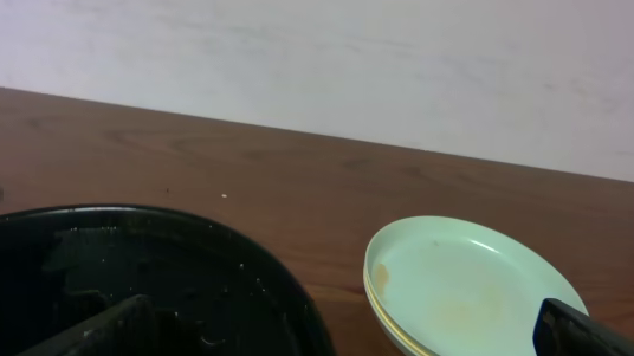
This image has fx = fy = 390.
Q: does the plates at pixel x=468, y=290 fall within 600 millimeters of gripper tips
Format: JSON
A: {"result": true}
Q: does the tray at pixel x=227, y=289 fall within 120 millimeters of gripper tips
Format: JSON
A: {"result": false}
